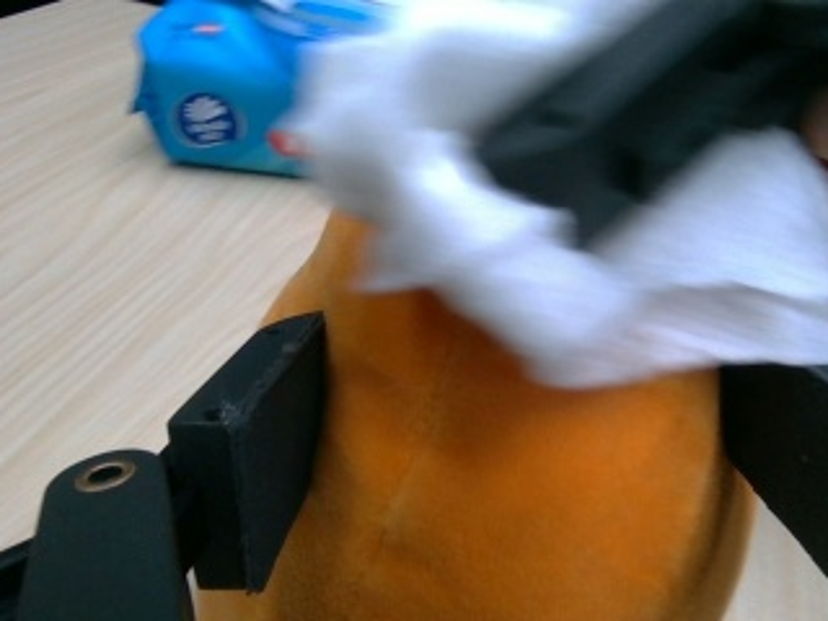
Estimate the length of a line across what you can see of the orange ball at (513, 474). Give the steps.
Real size ≈ 6.8 cm
Edge pixels: (324, 430), (750, 531)
Apparent size = sqrt((750 - 324)^2 + (531 - 430)^2) = 438 px
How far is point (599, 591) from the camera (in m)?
0.072
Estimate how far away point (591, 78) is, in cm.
6.0
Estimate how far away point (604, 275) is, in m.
0.072
